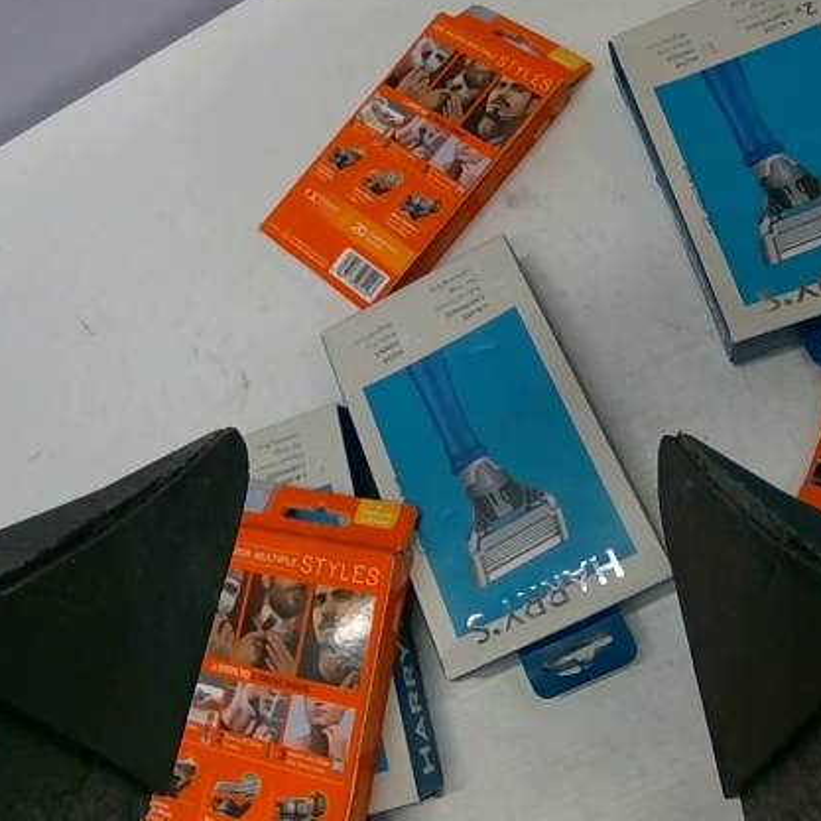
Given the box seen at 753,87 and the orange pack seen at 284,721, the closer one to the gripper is the orange pack.
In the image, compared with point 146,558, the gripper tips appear higher.
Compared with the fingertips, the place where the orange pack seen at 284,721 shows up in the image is lower.
